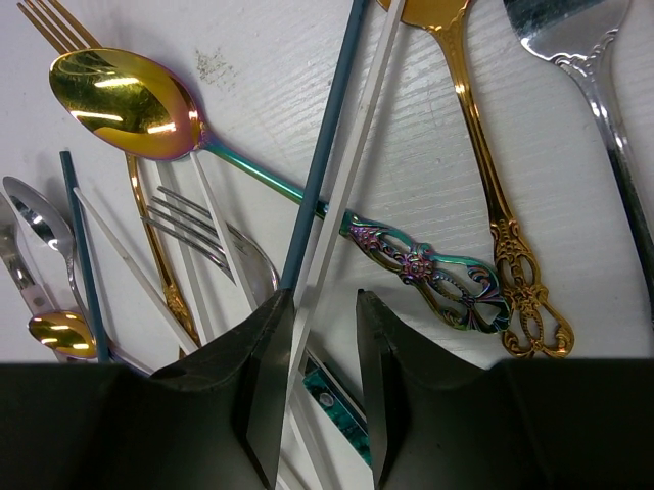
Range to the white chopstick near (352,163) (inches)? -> Around 5.6 inches
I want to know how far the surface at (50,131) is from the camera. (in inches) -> Around 9.0 inches
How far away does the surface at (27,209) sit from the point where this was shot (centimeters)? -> Around 22.8 centimeters
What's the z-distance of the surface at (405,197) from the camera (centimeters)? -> Around 13.7 centimeters
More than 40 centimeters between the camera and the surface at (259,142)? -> No
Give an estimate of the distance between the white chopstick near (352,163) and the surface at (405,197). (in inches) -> Around 0.9 inches
